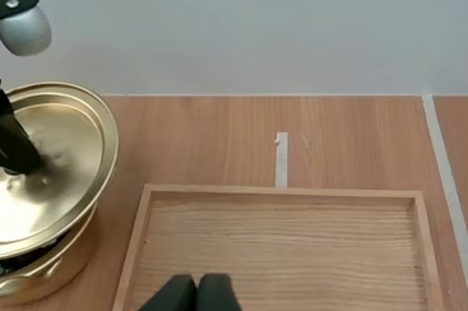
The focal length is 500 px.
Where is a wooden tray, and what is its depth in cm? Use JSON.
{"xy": [332, 269], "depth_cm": 42.4}
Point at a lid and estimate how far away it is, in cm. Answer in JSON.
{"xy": [0, 216], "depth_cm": 39.4}
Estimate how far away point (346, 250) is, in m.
0.435
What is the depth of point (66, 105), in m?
0.449
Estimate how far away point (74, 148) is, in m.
0.424
